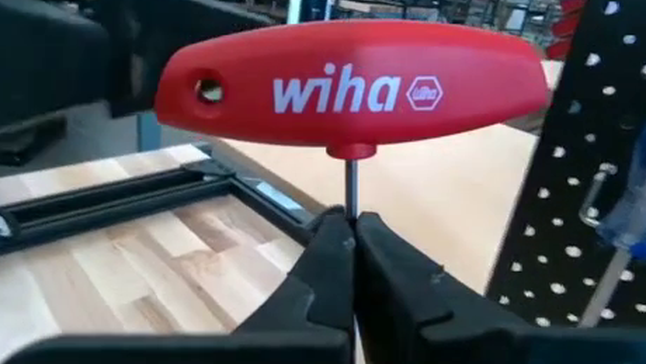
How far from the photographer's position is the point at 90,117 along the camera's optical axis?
105.12 inches

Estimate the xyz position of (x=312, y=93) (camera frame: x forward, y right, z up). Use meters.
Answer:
(0.085, -0.002, 0.017)

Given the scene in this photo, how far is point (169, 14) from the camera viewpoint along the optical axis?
0.399ft

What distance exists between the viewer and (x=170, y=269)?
1.588 ft

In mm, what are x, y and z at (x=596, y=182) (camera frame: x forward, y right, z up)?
(244, 143, 0)

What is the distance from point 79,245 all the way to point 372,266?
50.5 cm

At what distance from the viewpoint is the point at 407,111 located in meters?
0.087

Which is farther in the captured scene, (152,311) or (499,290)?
(152,311)

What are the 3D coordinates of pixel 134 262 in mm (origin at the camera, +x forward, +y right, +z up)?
(487, -205, -86)

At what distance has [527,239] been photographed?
0.918ft

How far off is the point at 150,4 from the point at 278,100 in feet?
0.215

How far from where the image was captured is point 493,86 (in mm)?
89

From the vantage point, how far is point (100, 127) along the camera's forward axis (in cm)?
254.9

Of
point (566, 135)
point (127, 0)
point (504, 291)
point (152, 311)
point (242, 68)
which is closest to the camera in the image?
point (242, 68)

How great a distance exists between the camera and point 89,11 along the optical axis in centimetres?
14.1

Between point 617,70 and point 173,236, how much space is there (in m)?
0.463

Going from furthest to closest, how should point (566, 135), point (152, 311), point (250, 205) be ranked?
point (250, 205)
point (152, 311)
point (566, 135)

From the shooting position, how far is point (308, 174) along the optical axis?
0.749 m

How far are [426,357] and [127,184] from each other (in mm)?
601

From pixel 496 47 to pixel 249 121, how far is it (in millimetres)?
50

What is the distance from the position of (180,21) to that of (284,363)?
110mm

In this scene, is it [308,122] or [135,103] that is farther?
[135,103]

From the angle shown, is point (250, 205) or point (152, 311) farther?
point (250, 205)
